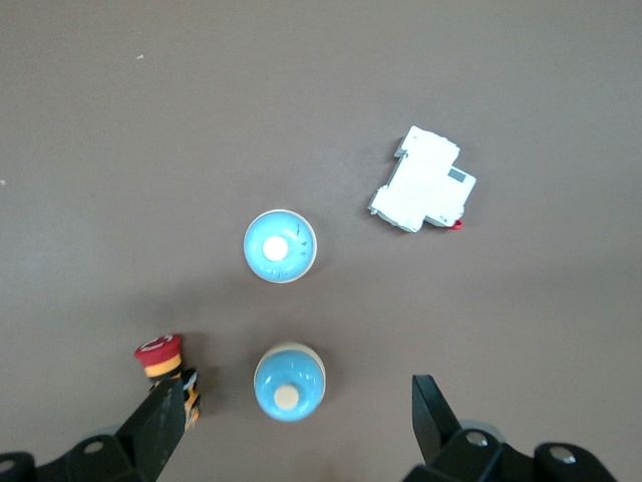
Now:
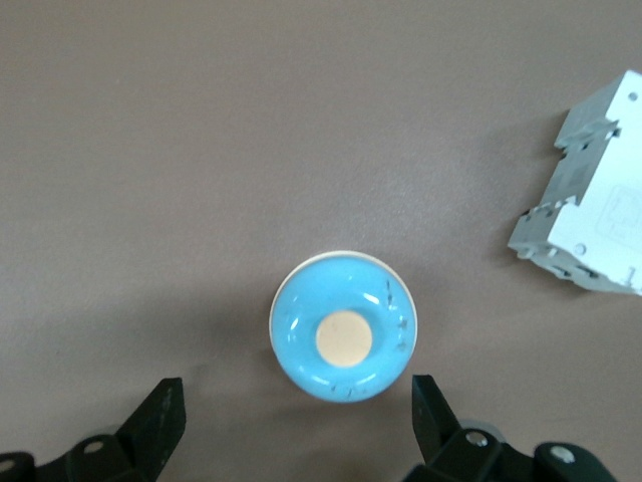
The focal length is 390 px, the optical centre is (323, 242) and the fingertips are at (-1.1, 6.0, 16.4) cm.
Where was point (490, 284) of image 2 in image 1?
[357, 227]
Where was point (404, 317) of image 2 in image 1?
[305, 240]
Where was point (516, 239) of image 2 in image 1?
[370, 204]
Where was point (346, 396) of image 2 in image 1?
[277, 276]
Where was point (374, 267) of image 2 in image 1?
[292, 217]
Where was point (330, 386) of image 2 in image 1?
[270, 271]
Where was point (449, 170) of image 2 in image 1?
[339, 167]
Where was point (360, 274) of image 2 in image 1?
[284, 220]
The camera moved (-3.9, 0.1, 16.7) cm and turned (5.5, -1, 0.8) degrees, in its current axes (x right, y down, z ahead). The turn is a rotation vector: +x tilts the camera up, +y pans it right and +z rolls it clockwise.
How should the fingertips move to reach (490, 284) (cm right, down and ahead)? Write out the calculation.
In image 1: (357, 227)
Lens distortion: small
Corrected for the turn = (357, 227) rotated by (-5.5, 1, -0.8) degrees = (364, 264)
Shift in x = 364 - 490 = -126 px
Pixels from centre = 364 - 323 = 41 px
Depth = (focal length · move right - pixels from centre · move ahead) / shift = (390 · (-3.9) - 41 · 16.7) / (-126) = (-1521 - 684.7) / (-126) = -2205.7 / (-126) = 17.5 cm
Right of the camera = (x - centre x) · depth / focal length = (490 - 323) · 17.5 / 390 = 7.5 cm
Down from the camera = (y - centre y) · depth / focal length = (284 - 242) · 17.5 / 390 = 1.9 cm
Offset = (right, down, depth) - fingertips = (7.5, 1.9, 17.5) - (-1.1, 6.0, 16.4) = (8.6, -4.1, 1.1) cm
Between the fingers? no
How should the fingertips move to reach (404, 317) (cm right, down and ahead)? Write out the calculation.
In image 1: (305, 240)
Lens distortion: small
Corrected for the turn = (305, 240) rotated by (-5.5, 1, -0.8) degrees = (312, 278)
Shift in x = 312 - 404 = -92 px
Pixels from centre = 312 - 323 = -11 px
Depth = (focal length · move right - pixels from centre · move ahead) / shift = (390 · (-3.9) - (-11) · 16.7) / (-92) = (-1521 - (-183.7)) / (-92) = -1337.3 / (-92) = 14.5 cm
Right of the camera = (x - centre x) · depth / focal length = (404 - 323) · 14.5 / 390 = 3.0 cm
Down from the camera = (y - centre y) · depth / focal length = (317 - 242) · 14.5 / 390 = 2.8 cm
Offset = (right, down, depth) - fingertips = (3.0, 2.8, 14.5) - (-1.1, 6.0, 16.4) = (4.1, -3.2, -1.9) cm
Between the fingers? no
